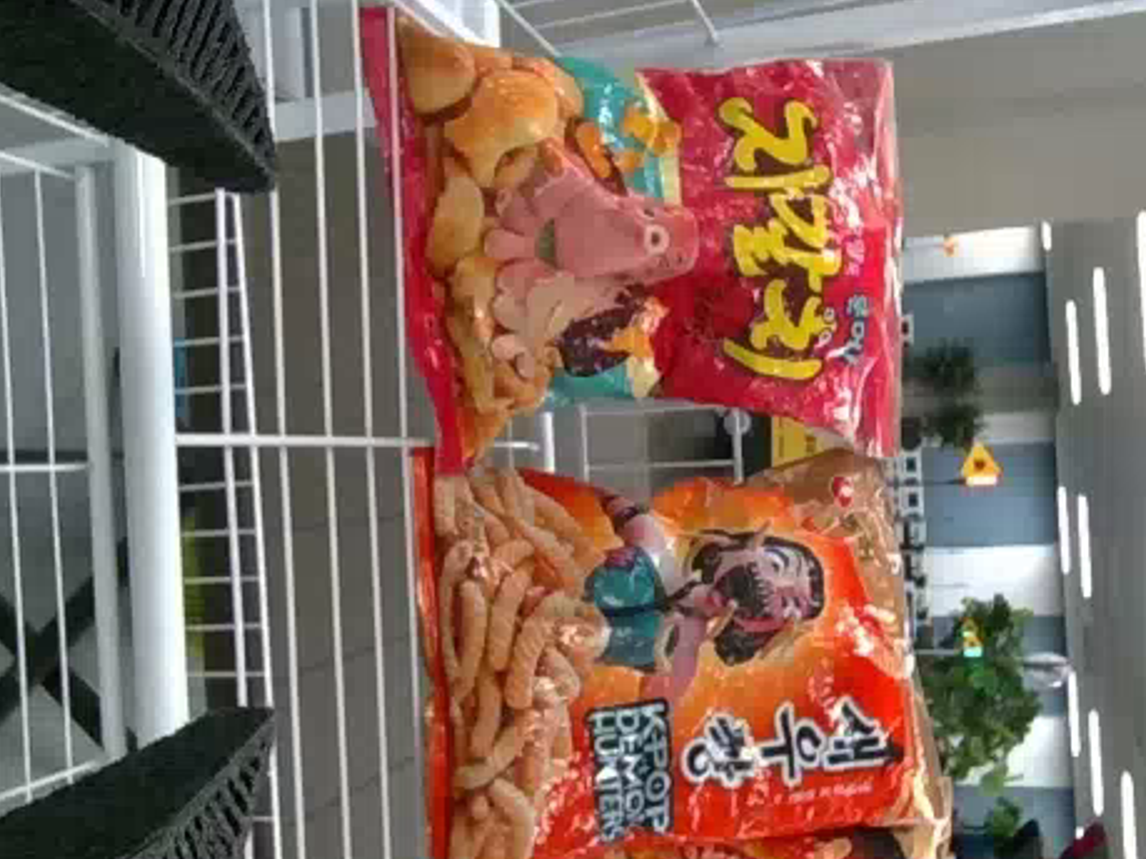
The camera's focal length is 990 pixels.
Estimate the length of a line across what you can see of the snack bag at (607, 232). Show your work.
Real size ≈ 21.2 cm
Edges: (404, 238), (901, 224)
Apparent size = √((901 − 404)² + (238 − 224)²) = 497 px
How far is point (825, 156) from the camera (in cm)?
40.6
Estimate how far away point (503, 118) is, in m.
0.36
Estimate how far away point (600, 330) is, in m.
0.38
